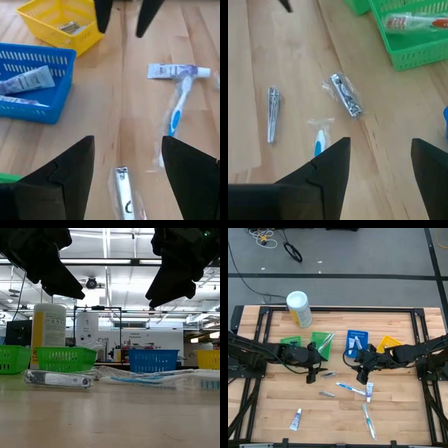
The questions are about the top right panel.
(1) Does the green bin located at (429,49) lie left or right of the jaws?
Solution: Right
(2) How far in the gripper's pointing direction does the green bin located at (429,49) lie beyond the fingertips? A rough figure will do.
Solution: Roughly 16 cm
